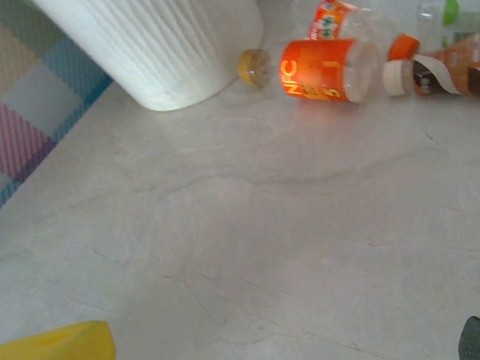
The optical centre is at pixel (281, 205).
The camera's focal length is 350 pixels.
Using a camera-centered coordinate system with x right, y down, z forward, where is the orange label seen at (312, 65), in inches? (1.2, -5.3, 13.1)
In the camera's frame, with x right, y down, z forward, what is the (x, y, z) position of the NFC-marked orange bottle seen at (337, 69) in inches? (2.0, -4.9, 12.5)
